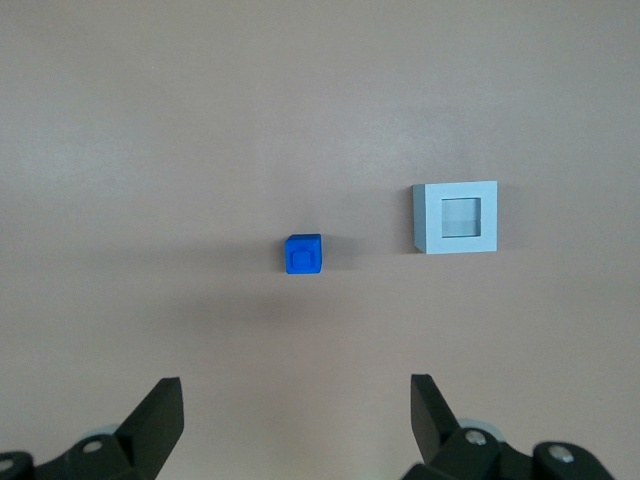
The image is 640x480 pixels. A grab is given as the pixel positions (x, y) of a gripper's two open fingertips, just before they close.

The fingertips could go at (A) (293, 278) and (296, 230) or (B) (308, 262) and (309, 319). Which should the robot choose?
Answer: A

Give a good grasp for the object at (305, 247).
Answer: [[280, 255], [328, 253]]

